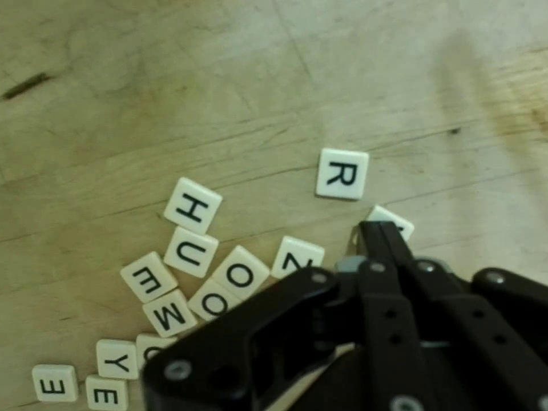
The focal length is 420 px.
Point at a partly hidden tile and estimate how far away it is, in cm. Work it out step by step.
Pixel: (389, 216)
Endpoints: (371, 211), (411, 234)
Size in the image = sqrt((411 - 371)^2 + (234 - 211)^2) = 46 px
True size ≈ 2.0 cm
Depth = focal length * true size / size in the image = 420 * 2.0 / 46 = 18.3 cm
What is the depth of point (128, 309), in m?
0.192
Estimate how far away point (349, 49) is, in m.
0.154
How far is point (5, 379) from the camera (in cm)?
20.6
